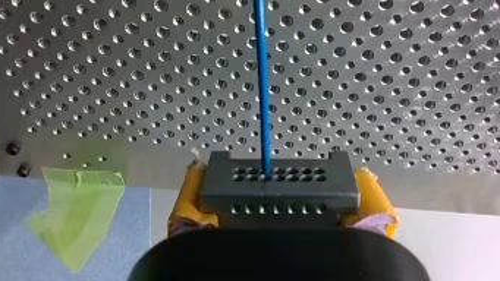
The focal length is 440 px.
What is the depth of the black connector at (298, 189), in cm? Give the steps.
Real size: about 4.2 cm
Endpoints: (200, 189), (357, 189)
Size in the image = 357 - 200 = 157 px
Distance from the camera = focal length * real size / size in the image = 440 * 4.2 / 157 = 11.8 cm
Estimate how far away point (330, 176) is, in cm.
12.1
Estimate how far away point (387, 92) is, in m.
0.33
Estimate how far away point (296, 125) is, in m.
0.36
